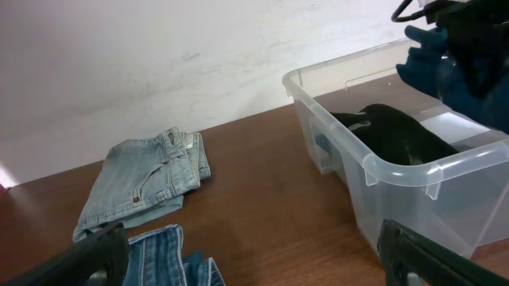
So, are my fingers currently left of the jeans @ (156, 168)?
no
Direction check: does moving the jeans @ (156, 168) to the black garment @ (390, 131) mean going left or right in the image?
right
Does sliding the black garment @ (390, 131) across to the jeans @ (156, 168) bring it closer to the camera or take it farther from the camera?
farther
